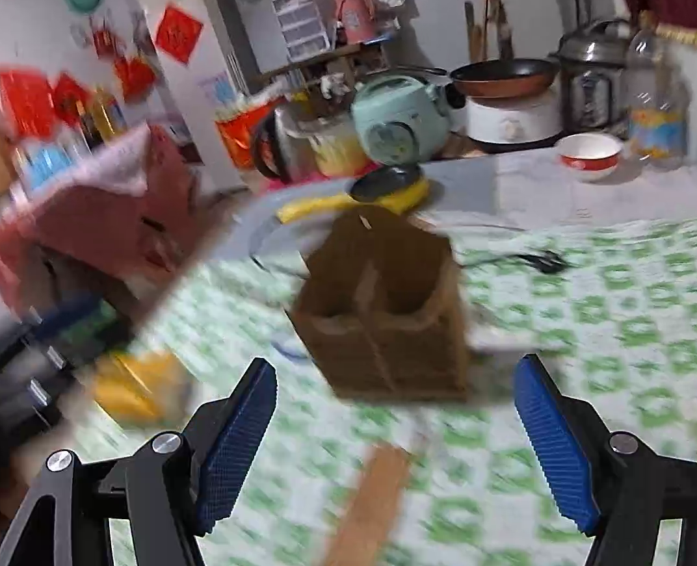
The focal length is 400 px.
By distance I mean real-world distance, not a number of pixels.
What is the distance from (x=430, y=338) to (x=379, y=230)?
0.335 ft

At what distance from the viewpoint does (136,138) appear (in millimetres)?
1653

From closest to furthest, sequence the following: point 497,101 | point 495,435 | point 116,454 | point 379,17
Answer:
point 495,435 < point 116,454 < point 497,101 < point 379,17

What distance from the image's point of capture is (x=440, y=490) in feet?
1.01

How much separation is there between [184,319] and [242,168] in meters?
1.63

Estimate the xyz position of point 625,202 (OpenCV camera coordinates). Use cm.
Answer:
(43.5, -12.4, 51.5)

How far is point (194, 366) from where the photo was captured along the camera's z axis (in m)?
0.55

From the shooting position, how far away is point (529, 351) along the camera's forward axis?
0.38 m

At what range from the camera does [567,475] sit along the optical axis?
0.08 meters

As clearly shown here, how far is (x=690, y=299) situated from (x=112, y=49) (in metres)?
3.41

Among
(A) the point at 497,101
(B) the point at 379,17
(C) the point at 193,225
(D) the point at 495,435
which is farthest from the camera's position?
(C) the point at 193,225

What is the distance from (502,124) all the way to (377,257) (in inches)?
22.88

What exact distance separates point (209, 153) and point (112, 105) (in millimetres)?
1064

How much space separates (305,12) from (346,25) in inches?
9.52

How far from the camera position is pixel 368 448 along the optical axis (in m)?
0.37

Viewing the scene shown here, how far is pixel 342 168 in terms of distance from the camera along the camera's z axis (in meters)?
1.01

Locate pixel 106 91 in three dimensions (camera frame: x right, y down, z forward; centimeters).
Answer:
(-120.5, -88.6, 152.1)

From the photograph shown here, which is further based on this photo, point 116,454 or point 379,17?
point 379,17

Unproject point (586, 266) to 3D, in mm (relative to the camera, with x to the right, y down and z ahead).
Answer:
(297, -18, 439)

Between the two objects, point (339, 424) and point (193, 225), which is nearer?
point (339, 424)

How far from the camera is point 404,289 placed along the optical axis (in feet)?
1.21

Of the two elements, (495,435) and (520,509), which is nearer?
(520,509)

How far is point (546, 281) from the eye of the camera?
449 millimetres
